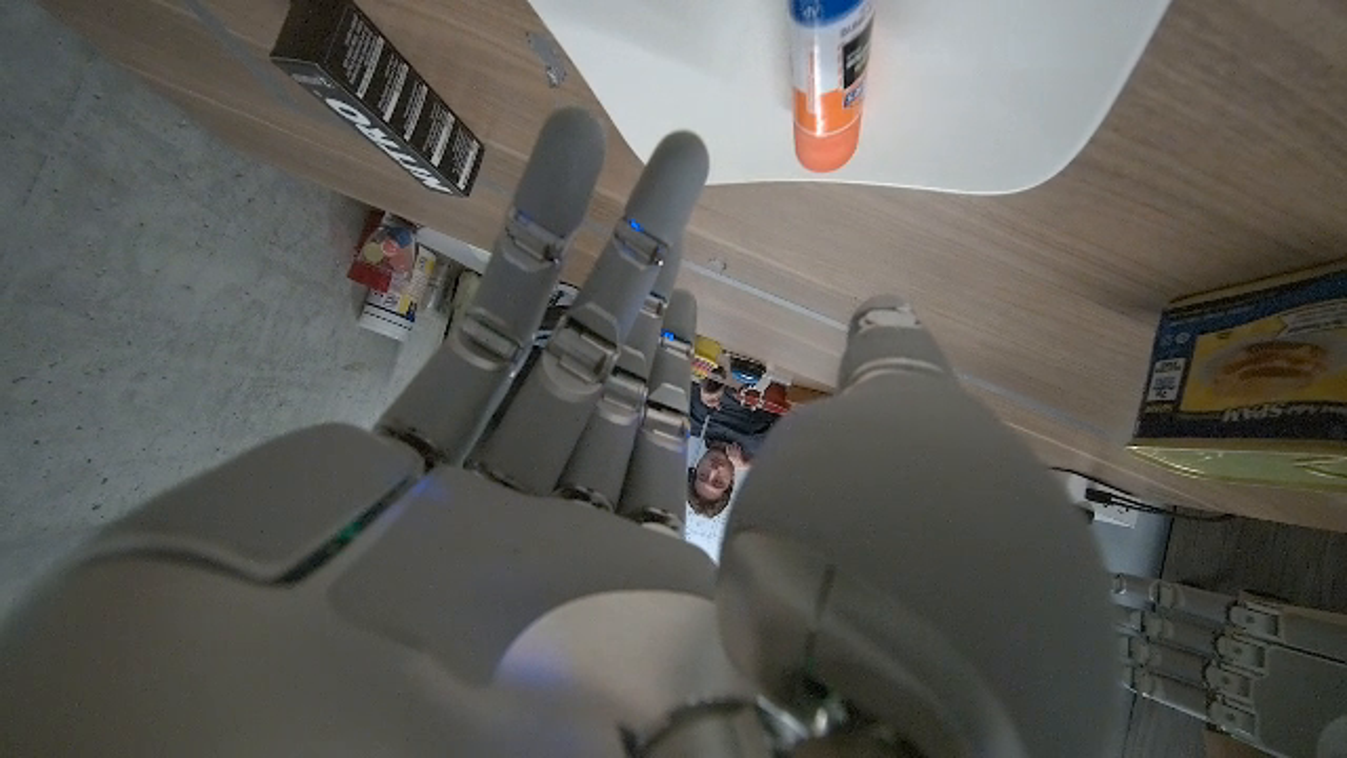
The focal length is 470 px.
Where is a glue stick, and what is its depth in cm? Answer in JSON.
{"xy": [821, 129], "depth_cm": 17.8}
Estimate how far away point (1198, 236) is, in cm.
21.7
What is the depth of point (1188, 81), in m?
0.16
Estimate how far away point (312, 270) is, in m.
0.89
